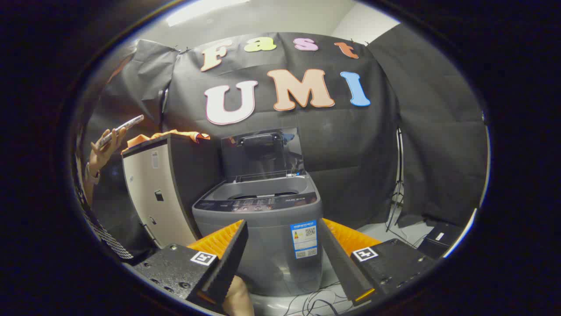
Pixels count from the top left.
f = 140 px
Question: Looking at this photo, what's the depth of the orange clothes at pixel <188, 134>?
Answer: Measured from the camera, the orange clothes at pixel <188, 134> is 366 mm away.

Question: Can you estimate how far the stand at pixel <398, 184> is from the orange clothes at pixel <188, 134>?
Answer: The estimated distance from the stand at pixel <398, 184> to the orange clothes at pixel <188, 134> is 1266 mm.

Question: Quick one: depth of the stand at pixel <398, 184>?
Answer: The stand at pixel <398, 184> appears at a camera distance of 818 mm.

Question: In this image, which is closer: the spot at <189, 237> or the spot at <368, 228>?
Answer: In the comparison between the spot at <189, 237> and the spot at <368, 228>, the closer to the camera is the spot at <189, 237>.

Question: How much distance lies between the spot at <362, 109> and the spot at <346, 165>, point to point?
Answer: The spot at <362, 109> and the spot at <346, 165> are 401 mm apart.

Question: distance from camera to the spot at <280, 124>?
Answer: The spot at <280, 124> has a depth from the camera of 679 mm.

